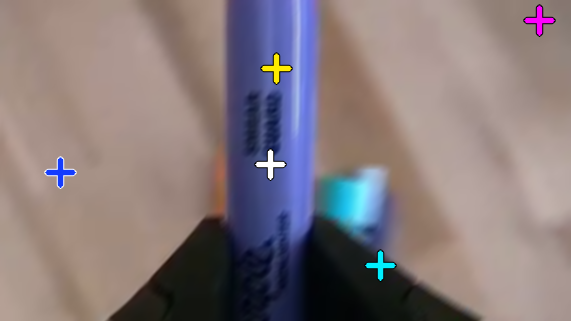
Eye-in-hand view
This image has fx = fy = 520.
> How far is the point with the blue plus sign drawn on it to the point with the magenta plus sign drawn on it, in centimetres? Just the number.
25.3
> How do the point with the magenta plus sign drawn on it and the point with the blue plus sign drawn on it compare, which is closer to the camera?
point with the blue plus sign drawn on it
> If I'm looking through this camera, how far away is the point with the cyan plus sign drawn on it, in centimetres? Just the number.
8.3
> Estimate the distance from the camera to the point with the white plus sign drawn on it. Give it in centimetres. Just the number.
9.0
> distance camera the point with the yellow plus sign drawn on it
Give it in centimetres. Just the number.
9.0
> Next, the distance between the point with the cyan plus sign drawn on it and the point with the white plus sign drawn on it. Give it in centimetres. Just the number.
2.4
